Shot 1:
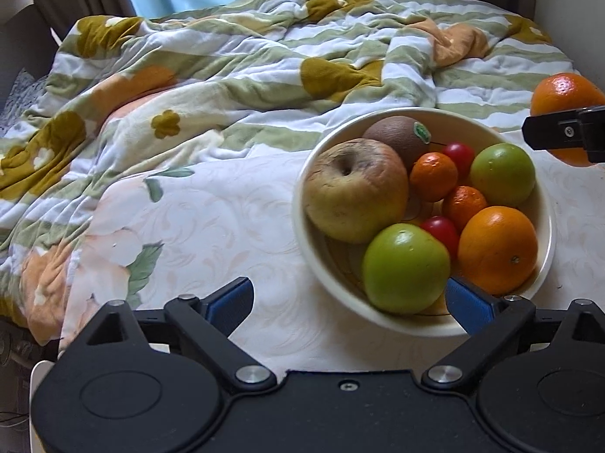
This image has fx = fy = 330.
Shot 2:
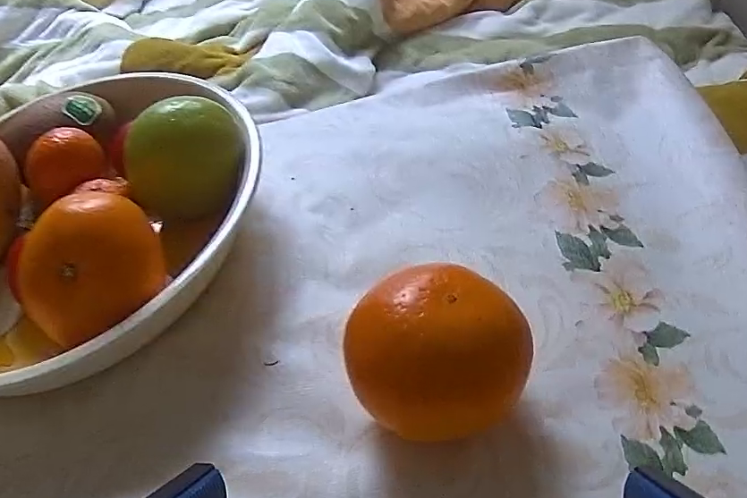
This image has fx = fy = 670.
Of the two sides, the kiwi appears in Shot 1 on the right.
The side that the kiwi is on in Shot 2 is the left.
